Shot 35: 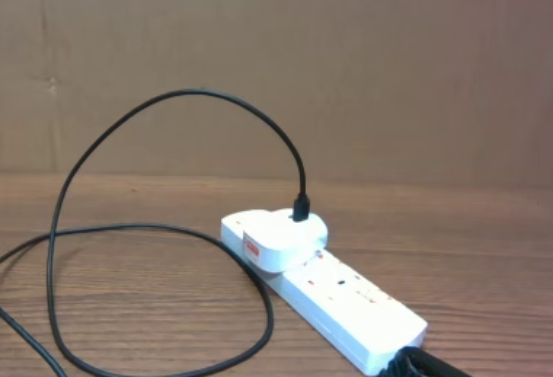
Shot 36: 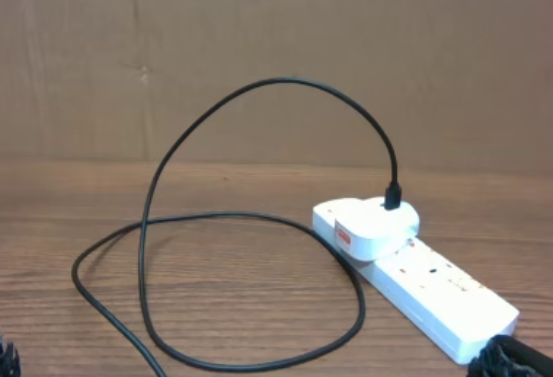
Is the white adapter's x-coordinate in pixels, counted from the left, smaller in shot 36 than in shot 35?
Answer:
No
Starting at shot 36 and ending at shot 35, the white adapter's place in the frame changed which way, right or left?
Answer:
Left
